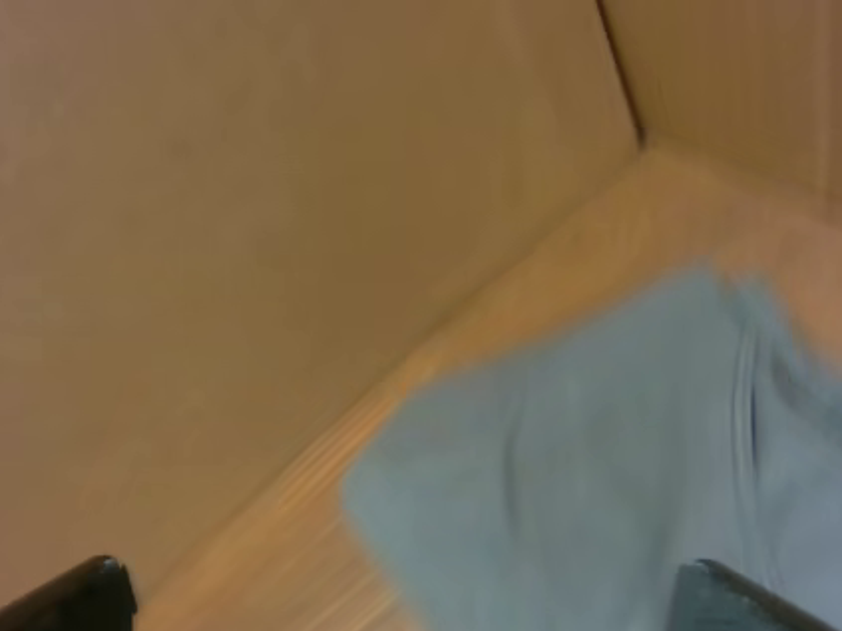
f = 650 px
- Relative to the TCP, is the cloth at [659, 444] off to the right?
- Yep.
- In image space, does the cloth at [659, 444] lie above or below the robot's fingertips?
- Above.
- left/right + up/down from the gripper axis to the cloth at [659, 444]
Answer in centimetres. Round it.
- Right 17 centimeters / down 15 centimeters.
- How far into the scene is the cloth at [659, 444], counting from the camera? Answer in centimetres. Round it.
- 42 centimeters.
